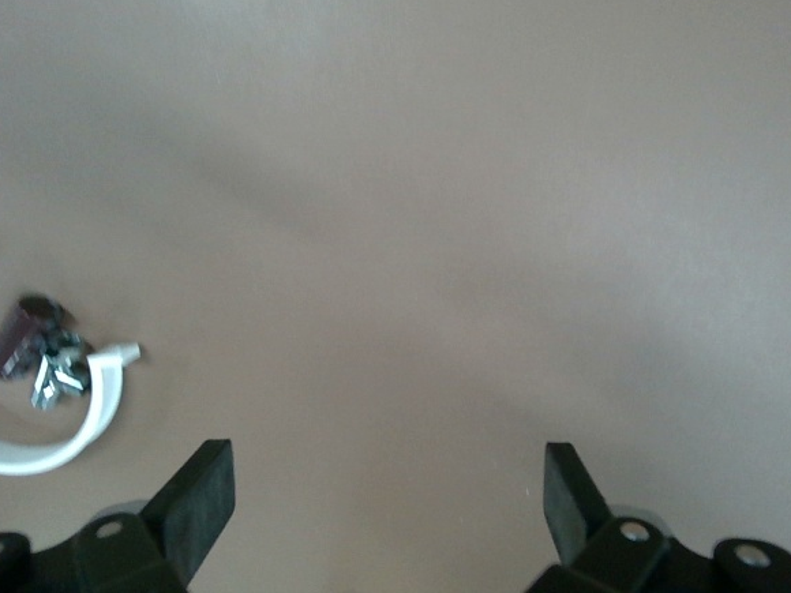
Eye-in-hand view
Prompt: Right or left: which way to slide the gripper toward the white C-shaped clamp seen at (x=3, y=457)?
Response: Left.

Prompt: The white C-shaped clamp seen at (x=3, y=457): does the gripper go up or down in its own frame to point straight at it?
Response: Down.

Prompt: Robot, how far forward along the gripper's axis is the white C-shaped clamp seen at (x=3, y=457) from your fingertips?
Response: About 238 mm.

